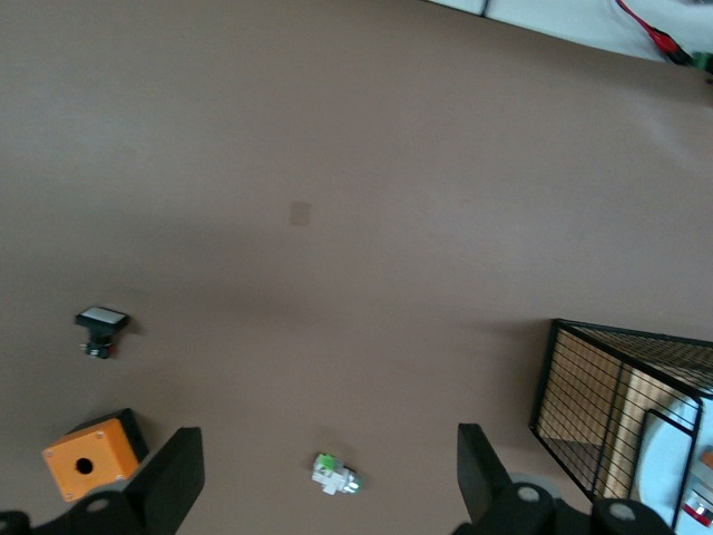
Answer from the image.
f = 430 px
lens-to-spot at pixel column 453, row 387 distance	58 centimeters
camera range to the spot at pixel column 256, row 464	59 centimeters
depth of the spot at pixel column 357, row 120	53 centimeters
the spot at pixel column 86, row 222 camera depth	54 centimeters
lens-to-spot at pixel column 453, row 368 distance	57 centimeters
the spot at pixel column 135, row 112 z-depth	52 centimeters
